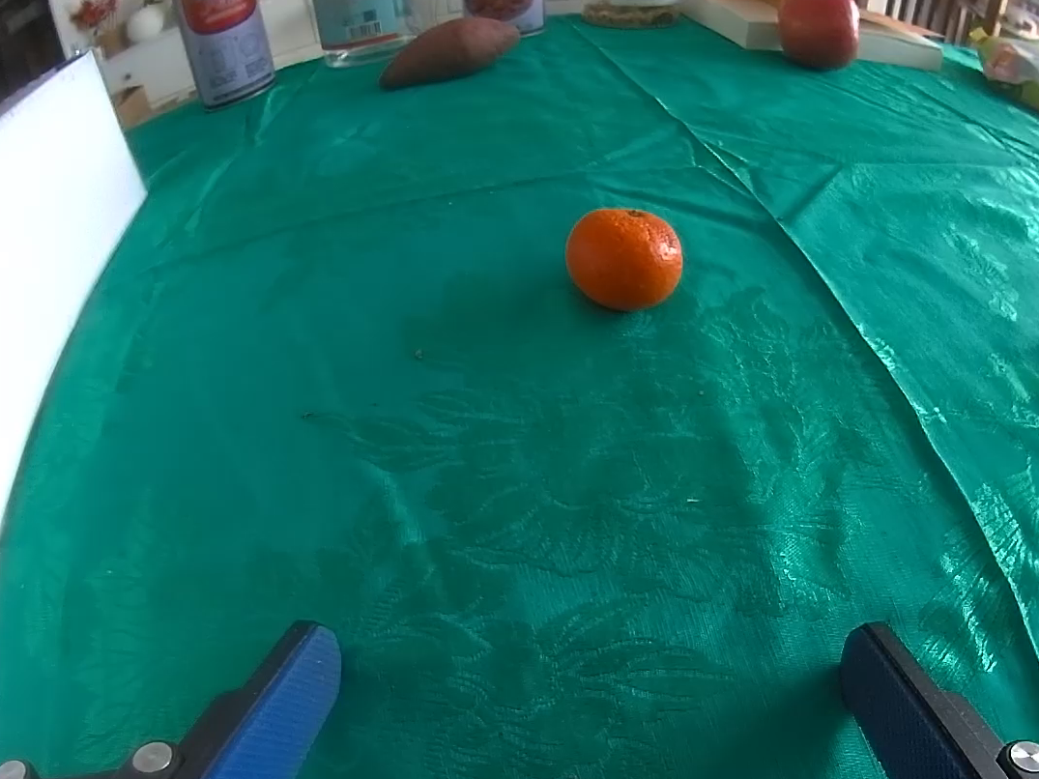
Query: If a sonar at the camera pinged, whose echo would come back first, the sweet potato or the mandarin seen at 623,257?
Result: The mandarin.
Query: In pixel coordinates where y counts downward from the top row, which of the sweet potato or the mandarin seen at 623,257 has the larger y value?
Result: The mandarin.
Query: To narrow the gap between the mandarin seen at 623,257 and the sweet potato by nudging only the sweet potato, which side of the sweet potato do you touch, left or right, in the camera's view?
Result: Left.
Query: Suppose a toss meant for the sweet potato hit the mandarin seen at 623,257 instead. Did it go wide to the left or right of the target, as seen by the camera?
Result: Right.
